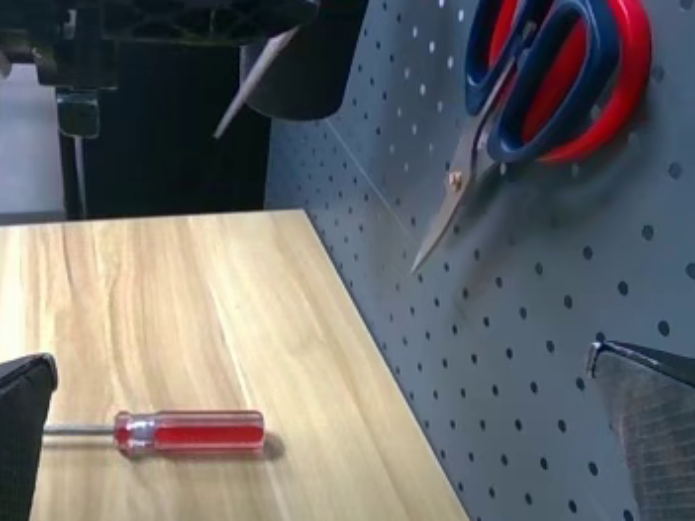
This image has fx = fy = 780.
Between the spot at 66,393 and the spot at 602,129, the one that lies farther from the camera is the spot at 66,393.
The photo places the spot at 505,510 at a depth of thirty-nine centimetres.
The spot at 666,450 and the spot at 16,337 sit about forty-nine centimetres from each other.
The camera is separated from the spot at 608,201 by thirty centimetres.
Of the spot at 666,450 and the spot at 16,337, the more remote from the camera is the spot at 16,337.
